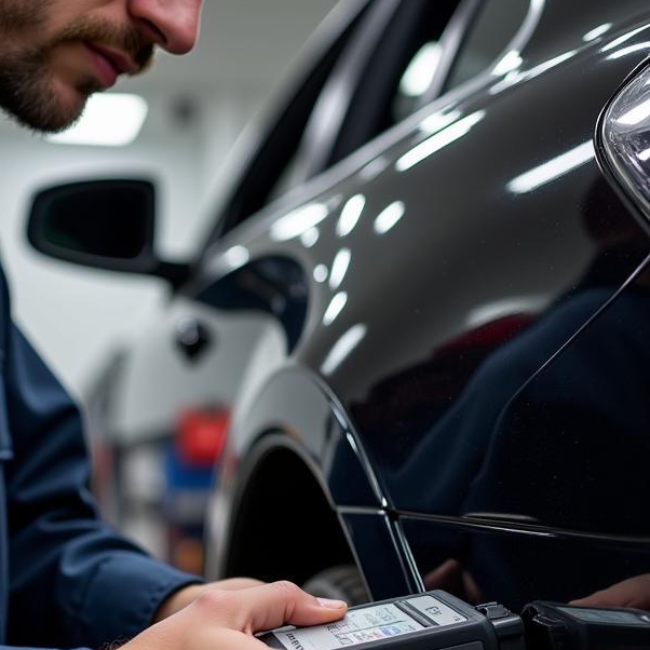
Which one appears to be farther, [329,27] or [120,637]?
[329,27]

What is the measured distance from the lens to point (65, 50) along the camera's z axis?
101 cm

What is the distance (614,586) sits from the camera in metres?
0.59

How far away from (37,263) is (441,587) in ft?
27.2

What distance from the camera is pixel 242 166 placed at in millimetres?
2005

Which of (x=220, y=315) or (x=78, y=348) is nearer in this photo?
(x=220, y=315)

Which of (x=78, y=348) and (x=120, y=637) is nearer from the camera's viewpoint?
(x=120, y=637)

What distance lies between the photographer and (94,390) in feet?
13.0

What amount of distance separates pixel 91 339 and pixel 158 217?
23.2ft

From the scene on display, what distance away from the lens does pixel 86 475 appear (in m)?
1.23

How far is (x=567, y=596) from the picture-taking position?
620mm

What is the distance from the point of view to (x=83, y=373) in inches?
336

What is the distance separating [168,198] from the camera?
9.14 metres

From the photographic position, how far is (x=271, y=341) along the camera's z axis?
1.15 meters

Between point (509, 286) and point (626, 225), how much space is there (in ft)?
0.35

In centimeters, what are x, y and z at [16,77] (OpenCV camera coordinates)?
(-29, -23, 102)

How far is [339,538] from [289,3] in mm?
6029

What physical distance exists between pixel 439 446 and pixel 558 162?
196mm

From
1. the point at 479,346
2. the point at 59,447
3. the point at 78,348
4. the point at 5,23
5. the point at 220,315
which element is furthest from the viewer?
the point at 78,348

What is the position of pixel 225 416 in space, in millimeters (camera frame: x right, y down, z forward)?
(-135, 123, 1472)

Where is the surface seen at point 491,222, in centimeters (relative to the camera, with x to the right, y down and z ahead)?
(11, -7, 74)

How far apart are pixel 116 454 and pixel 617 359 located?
6.48 ft

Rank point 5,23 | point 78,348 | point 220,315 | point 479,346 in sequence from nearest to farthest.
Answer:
point 479,346, point 5,23, point 220,315, point 78,348
